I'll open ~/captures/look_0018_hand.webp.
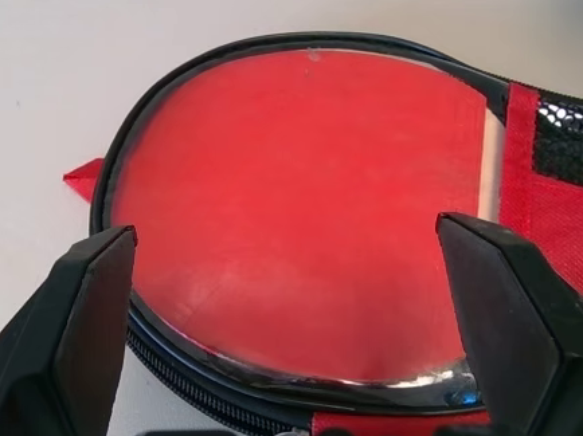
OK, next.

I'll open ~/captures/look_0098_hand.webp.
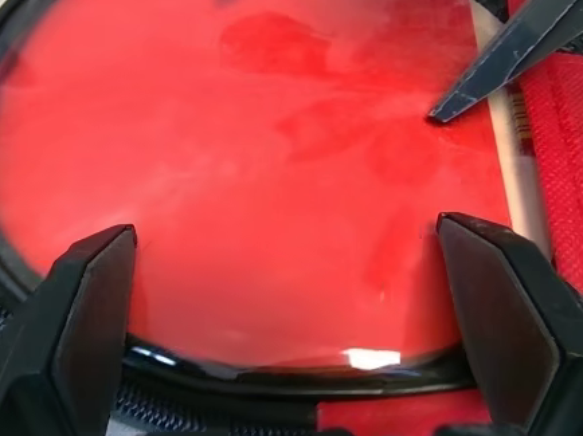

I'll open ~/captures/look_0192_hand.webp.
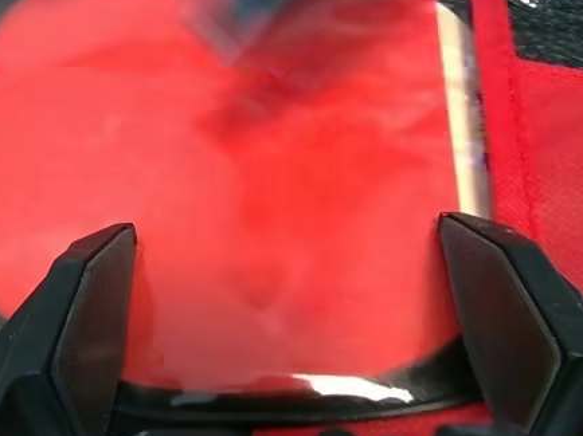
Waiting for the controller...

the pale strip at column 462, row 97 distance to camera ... 156 millimetres
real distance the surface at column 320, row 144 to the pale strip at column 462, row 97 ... 45 millimetres
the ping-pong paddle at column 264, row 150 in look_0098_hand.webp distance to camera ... 141 millimetres
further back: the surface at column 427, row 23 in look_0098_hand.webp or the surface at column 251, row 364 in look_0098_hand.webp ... The surface at column 427, row 23 in look_0098_hand.webp
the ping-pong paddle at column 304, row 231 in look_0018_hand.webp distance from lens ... 185 millimetres
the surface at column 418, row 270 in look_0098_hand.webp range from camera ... 126 millimetres
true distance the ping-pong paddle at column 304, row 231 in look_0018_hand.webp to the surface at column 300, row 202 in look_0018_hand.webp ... 12 millimetres
